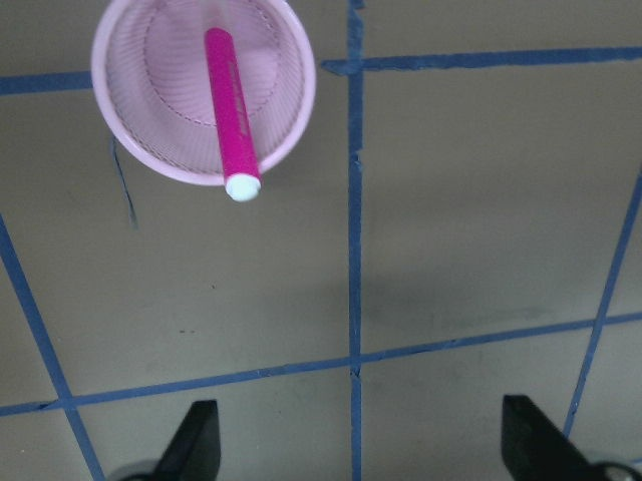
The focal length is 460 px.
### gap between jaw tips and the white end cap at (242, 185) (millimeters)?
101

